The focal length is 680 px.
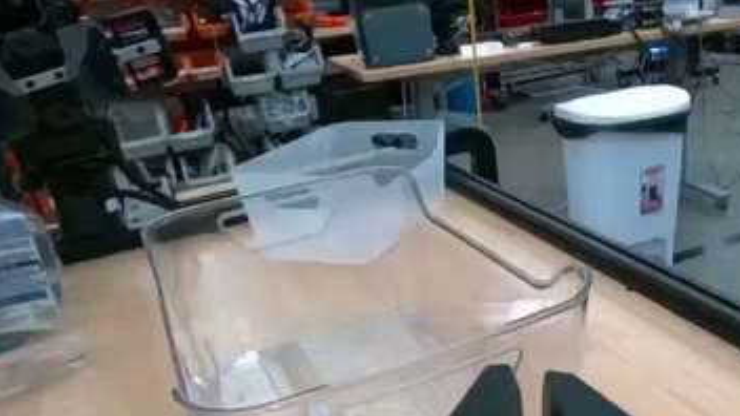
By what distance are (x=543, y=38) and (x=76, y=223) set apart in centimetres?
211.1

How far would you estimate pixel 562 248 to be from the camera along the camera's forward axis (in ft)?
1.803

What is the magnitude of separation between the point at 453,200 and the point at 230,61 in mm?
1735

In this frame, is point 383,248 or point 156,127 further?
point 156,127

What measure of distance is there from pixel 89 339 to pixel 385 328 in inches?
9.07

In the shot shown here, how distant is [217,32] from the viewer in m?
2.342

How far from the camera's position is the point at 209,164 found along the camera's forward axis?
2403 mm

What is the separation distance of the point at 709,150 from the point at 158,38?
3.449 metres

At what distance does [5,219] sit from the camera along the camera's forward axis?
1.712 feet

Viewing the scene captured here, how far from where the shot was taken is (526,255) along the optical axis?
0.553 m

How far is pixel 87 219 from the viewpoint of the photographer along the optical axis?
71.1cm

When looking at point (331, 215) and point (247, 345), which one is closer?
point (247, 345)

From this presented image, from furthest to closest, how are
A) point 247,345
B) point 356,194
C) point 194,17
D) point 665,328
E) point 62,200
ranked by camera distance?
point 194,17
point 62,200
point 356,194
point 247,345
point 665,328

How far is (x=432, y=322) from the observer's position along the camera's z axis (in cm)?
47.3

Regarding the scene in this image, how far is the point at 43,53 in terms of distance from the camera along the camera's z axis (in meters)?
0.549

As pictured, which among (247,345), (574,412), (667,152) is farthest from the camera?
(667,152)

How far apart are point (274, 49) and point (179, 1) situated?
32.5cm

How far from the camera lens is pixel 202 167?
240.8 cm

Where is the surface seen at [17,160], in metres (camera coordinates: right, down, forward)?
(-0.313, -0.040, 0.671)

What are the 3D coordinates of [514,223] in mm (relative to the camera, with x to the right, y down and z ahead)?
(135, 15, 626)

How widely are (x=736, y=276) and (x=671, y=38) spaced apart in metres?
0.939

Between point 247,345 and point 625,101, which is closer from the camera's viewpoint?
point 247,345

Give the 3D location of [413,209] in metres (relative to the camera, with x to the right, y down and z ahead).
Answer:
(0.036, 0.001, 0.553)
